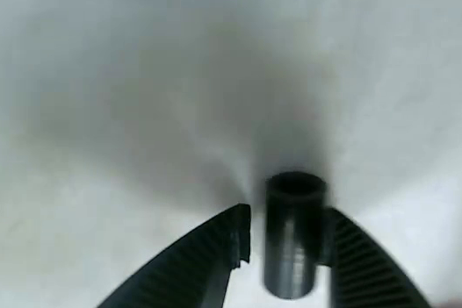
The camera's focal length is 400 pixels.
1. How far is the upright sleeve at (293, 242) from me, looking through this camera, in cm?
The camera is 11.4 cm from the upright sleeve at (293, 242).
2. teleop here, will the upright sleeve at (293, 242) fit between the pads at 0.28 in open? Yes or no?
no
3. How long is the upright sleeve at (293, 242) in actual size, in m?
I'd guess 0.039 m.
